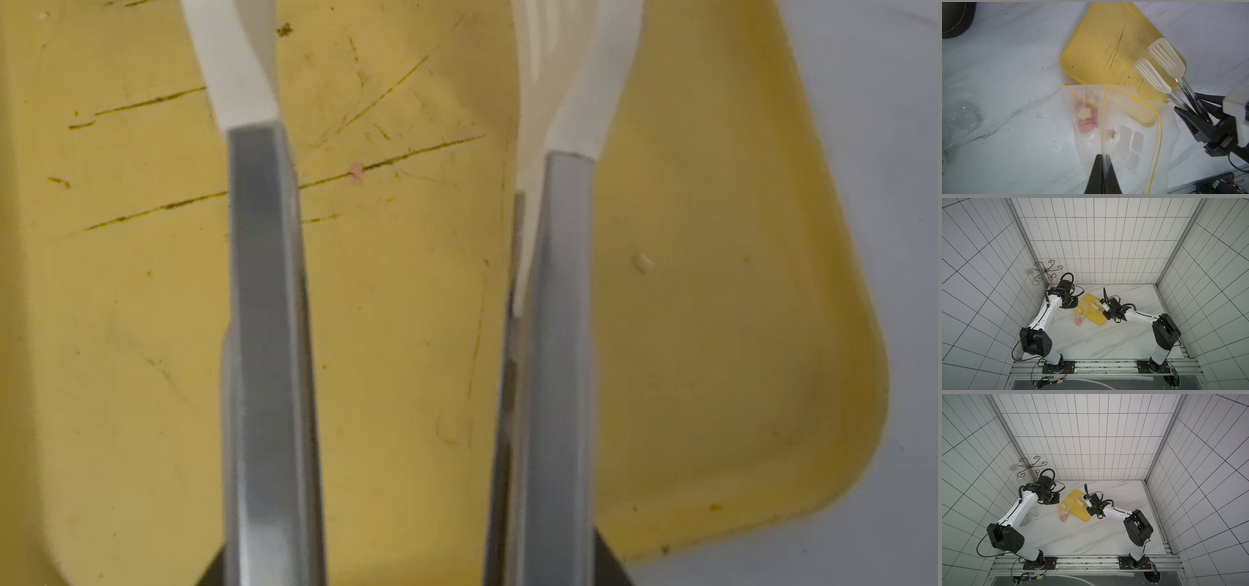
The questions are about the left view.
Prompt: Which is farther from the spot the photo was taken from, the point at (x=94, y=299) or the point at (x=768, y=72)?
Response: the point at (x=768, y=72)

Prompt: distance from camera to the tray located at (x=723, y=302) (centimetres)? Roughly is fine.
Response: 19 centimeters

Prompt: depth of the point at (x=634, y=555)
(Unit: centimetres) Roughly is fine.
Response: 18 centimeters

